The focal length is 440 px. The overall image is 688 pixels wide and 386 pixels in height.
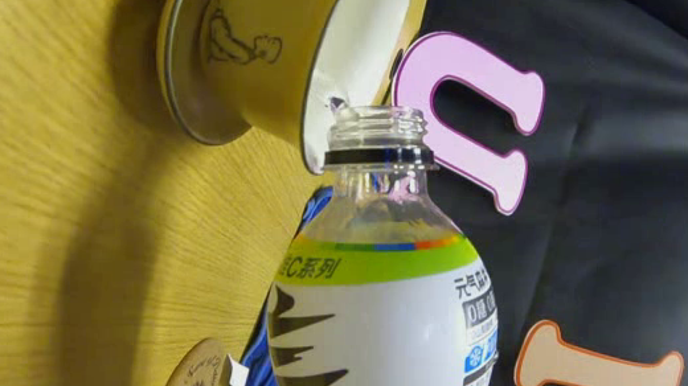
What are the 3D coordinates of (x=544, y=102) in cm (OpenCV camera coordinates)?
(36.4, -20.0, 70.7)

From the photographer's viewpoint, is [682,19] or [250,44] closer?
[250,44]

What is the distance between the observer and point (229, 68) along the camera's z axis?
0.304 ft

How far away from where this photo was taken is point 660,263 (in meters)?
0.575

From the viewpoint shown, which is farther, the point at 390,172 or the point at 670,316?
the point at 670,316

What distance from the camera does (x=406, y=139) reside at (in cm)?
10.5

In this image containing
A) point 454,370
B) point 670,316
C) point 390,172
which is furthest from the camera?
point 670,316

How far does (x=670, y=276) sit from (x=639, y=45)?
22.49 inches

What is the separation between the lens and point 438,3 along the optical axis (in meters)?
0.798

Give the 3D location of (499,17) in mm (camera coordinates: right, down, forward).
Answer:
(308, -424, 772)

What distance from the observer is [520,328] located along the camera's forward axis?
0.578 m

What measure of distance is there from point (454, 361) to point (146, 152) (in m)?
0.109

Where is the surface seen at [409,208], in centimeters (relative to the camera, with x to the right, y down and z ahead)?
(1.6, 0.4, 10.1)

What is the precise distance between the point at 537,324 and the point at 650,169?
0.403 metres

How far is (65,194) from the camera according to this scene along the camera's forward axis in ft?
0.295

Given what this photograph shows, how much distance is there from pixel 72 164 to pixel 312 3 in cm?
7.0

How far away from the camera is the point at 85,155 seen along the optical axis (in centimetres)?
9.3

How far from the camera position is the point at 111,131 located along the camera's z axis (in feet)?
0.327

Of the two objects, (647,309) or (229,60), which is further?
(647,309)

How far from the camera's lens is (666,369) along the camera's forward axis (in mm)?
494

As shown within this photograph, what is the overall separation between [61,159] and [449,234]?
9.6 cm

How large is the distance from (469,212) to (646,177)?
36.0cm

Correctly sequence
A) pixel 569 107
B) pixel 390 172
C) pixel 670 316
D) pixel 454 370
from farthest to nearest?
pixel 569 107, pixel 670 316, pixel 390 172, pixel 454 370
